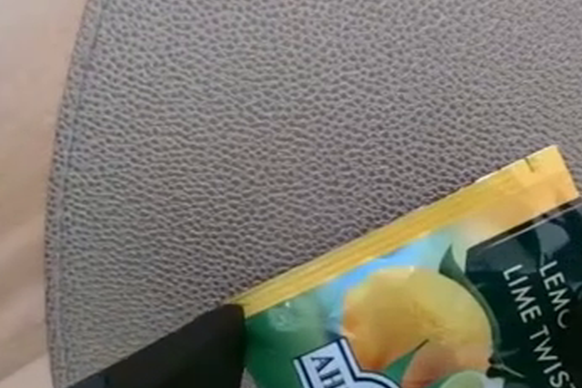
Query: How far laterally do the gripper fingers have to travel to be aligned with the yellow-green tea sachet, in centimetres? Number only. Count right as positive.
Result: -0.1
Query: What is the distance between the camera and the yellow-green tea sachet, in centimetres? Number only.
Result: 10.7
